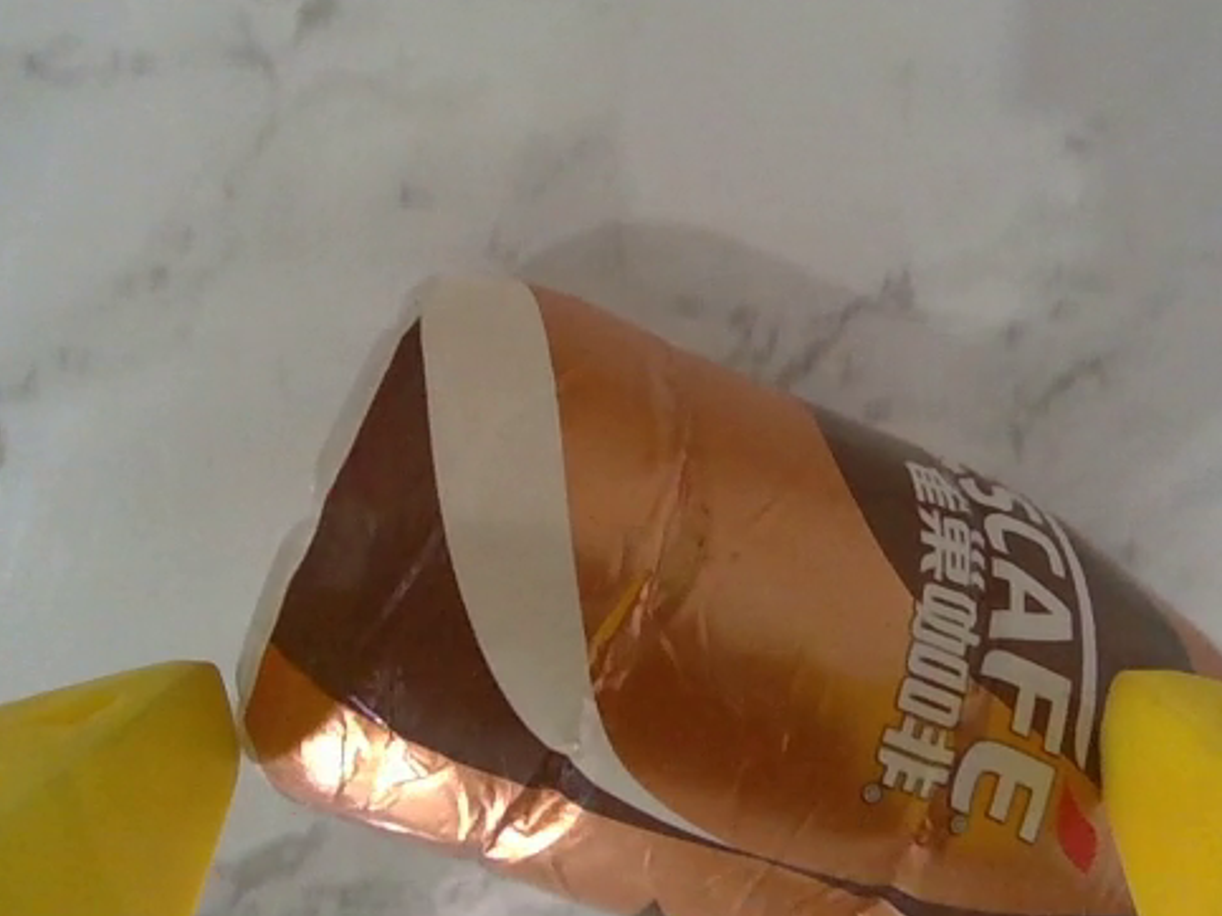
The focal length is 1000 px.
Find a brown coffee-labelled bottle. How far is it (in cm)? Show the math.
Location: (712, 580)
Edge pixels: (322, 504), (1105, 814)
Span in the image = √((1105 - 322)² + (814 - 504)²) = 842 px
Physical span ≈ 7.8 cm
Depth = focal length × physical span / span in the image = 1000 × 7.8 / 842 = 9.3 cm
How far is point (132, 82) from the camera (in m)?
0.130
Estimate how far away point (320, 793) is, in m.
0.087
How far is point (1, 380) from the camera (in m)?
0.129
